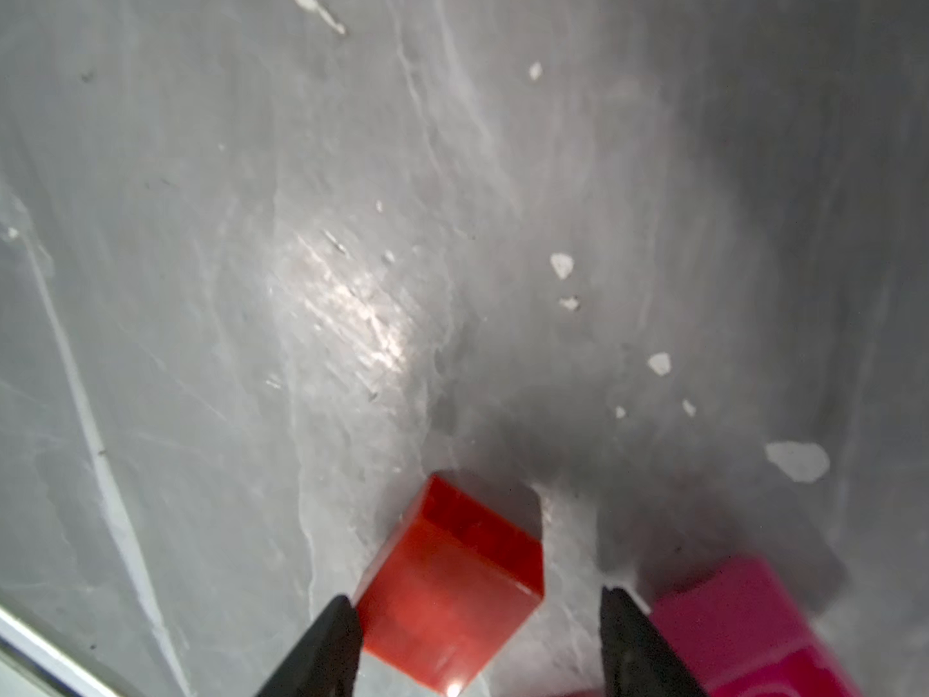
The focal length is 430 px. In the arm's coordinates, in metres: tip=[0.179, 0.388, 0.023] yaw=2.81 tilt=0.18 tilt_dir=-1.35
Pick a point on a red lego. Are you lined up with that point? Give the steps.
Red lego: pixel (450, 589)
Spot straight below the gripper: (485, 620)
Gap right in the picture ~ -0.007 m
Gap up in the picture ~ 0.009 m
Picture right, in the arm's axes = (cos(yaw), sin(yaw)) = (cos(2.81), sin(2.81)) = (-0.946, 0.326)
Picture up, in the arm's axes = (-sin(yaw), cos(yaw)) = (-0.326, -0.946)
Move = gap right * picture right + gap up * picture up = -0.007 * (-0.946, 0.326) + 0.009 * (-0.326, -0.946) = (0.004, -0.011) m
New position = tip + move = (0.179, 0.388) + (0.004, -0.011) = (0.183, 0.377) m
Distance to move = sqrt(0.004**2 + (-0.011)**2) = 0.012 m
Lined up (within 0.02 m)? 0.012 < 0.02, so yes
